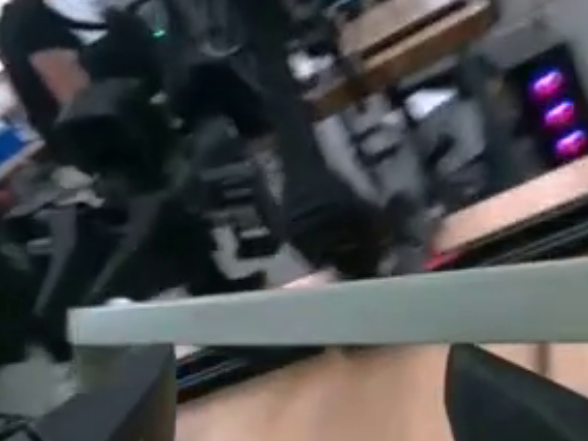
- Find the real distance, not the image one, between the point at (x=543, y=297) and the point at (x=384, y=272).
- approx 22.6 inches
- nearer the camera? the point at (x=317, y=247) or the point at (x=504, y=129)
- The point at (x=317, y=247) is closest.
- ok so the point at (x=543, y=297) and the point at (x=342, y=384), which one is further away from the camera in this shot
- That's the point at (x=342, y=384).
